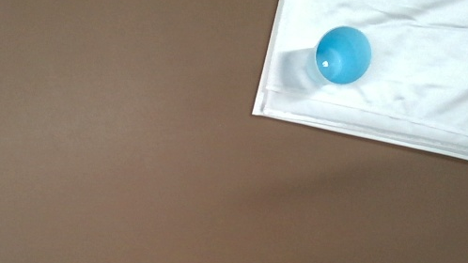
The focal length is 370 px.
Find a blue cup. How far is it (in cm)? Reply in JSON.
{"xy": [342, 54], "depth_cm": 49.8}
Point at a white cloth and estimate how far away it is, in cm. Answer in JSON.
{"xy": [422, 3], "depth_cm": 54.3}
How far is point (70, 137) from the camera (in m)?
0.595
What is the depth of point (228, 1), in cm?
55.5
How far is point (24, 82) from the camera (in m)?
0.584
